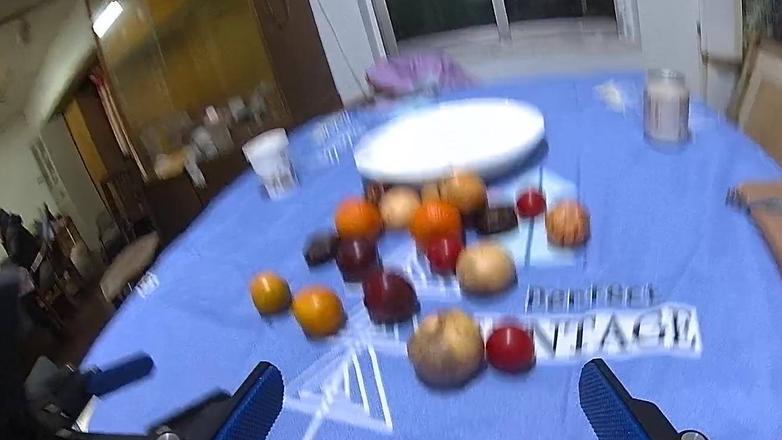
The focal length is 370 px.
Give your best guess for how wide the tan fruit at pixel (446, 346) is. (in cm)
4.4
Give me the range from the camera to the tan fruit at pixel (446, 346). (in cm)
20.4
